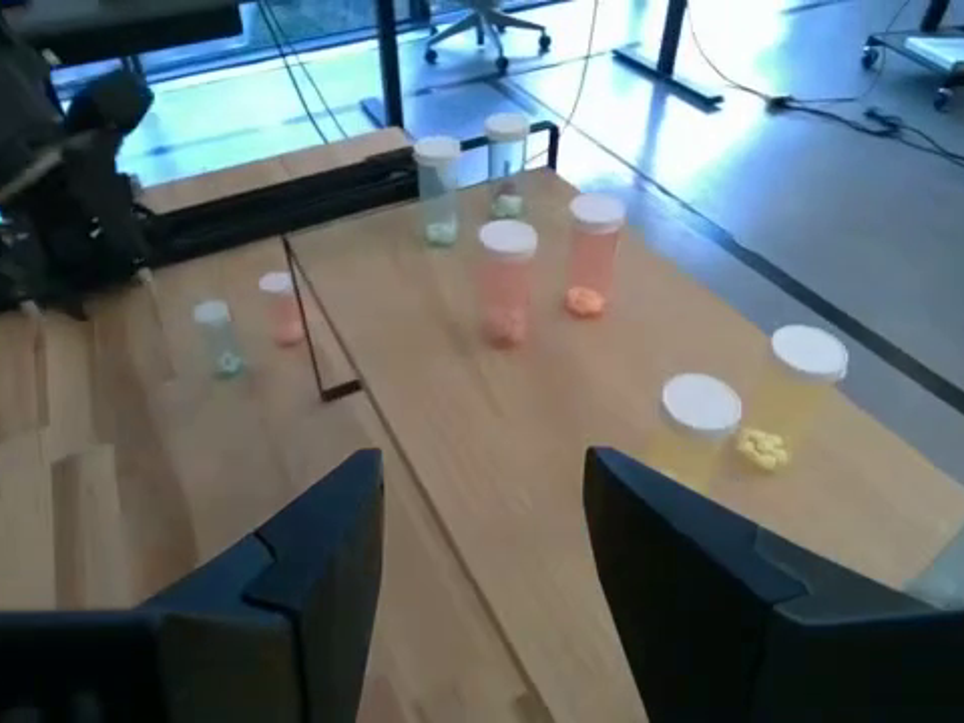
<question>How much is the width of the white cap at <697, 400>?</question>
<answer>~0.026 m</answer>
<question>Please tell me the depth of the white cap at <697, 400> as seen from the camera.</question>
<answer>~0.222 m</answer>
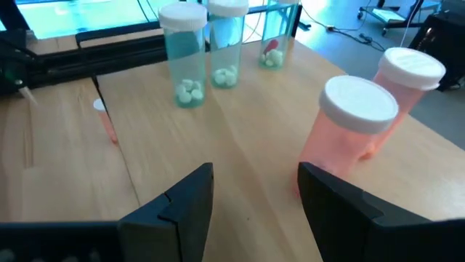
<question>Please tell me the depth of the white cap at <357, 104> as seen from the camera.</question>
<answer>~0.082 m</answer>
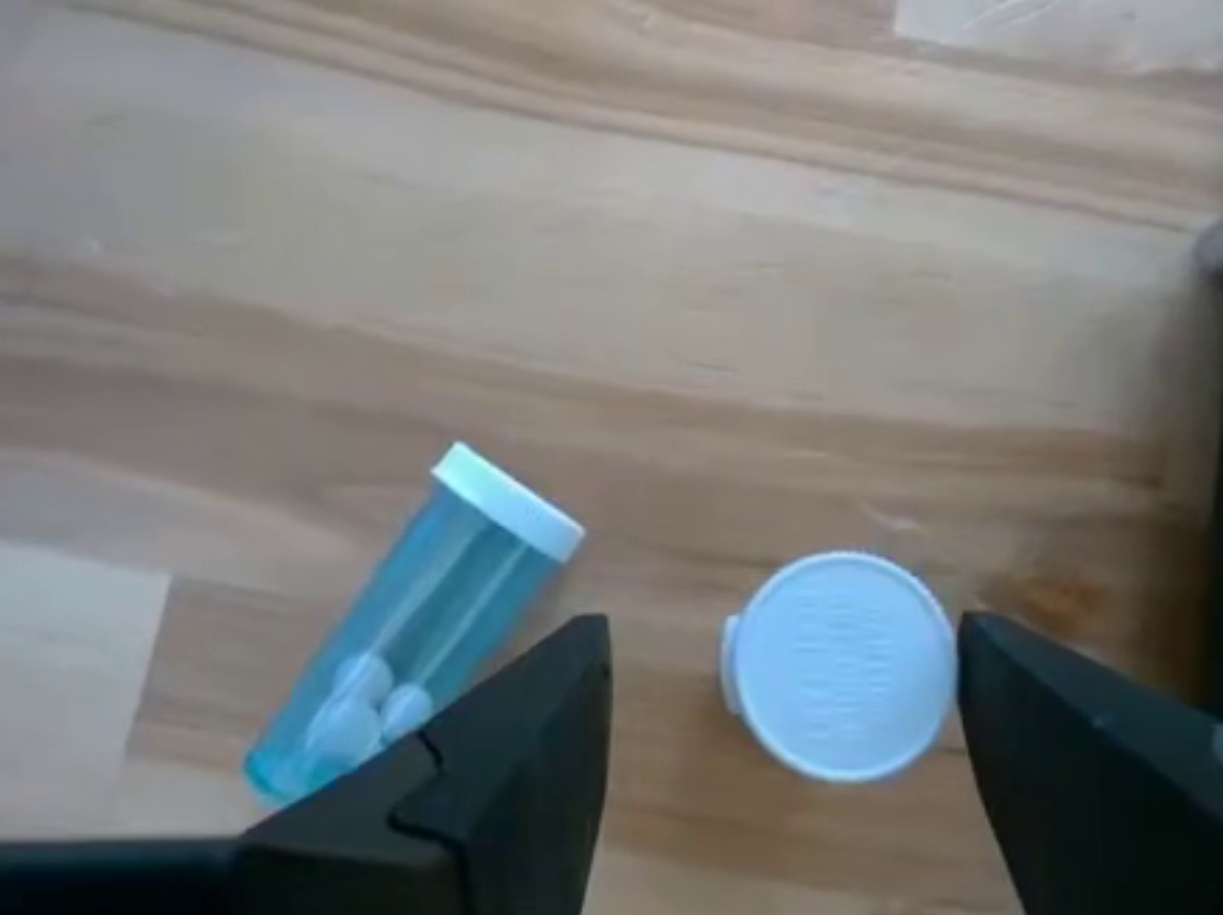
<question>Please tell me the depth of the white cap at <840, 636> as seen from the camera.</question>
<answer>~0.103 m</answer>
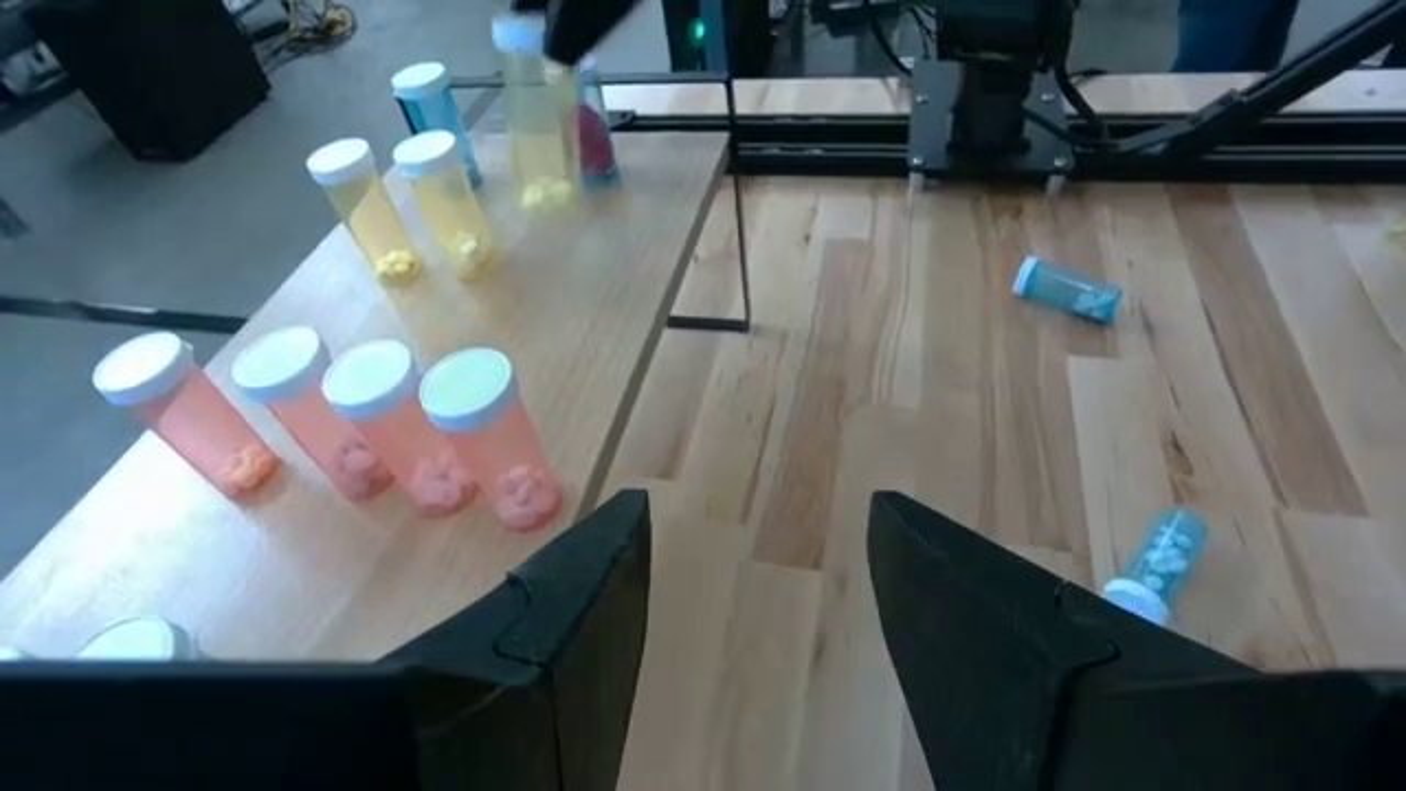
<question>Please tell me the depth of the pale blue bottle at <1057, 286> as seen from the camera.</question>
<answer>~0.467 m</answer>
